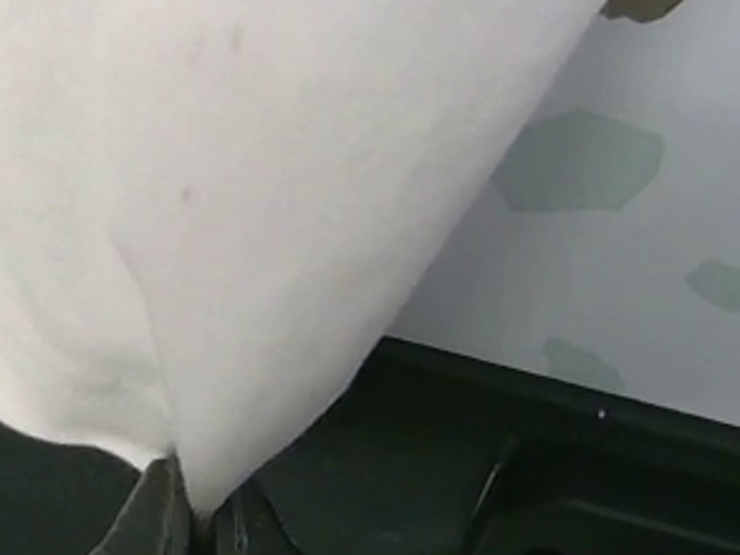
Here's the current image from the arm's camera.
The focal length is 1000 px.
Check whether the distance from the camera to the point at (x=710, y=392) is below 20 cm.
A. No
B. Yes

B

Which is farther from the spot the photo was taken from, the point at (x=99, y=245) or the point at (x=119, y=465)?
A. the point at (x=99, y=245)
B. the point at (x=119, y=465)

B

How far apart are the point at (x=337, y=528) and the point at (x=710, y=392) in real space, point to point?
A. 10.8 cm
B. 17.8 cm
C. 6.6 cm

C

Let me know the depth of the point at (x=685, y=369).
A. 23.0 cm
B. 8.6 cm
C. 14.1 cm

C

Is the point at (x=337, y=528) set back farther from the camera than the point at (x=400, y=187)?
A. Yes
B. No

A

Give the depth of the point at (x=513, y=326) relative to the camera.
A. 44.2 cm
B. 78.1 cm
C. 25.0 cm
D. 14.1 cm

D

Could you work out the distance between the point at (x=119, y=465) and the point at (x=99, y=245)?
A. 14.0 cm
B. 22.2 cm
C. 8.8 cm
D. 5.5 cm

D

